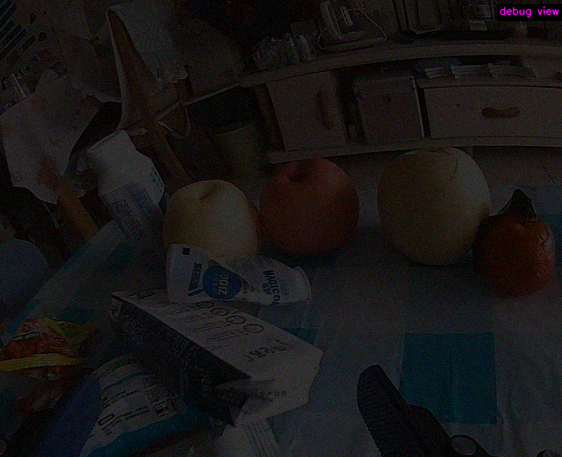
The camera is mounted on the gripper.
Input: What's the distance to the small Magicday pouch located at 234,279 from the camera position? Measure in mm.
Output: 200 mm
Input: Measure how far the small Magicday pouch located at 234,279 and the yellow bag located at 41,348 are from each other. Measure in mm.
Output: 149 mm
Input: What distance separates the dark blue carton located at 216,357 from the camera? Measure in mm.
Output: 143 mm
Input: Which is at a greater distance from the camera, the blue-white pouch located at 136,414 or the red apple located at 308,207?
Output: the red apple
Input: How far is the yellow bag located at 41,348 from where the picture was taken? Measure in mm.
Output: 194 mm
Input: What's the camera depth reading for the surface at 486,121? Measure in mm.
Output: 1030 mm
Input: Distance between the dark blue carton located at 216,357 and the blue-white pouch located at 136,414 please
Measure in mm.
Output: 59 mm
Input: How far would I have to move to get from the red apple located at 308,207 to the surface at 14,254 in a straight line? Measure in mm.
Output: 673 mm
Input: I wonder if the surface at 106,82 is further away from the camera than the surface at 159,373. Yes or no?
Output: yes
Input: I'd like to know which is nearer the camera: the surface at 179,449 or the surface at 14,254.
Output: the surface at 179,449
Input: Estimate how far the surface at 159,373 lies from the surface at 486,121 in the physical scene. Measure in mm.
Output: 1252 mm
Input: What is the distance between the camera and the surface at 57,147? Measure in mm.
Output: 1128 mm
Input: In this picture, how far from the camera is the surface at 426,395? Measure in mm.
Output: 156 mm
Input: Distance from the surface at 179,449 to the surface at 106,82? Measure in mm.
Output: 1412 mm
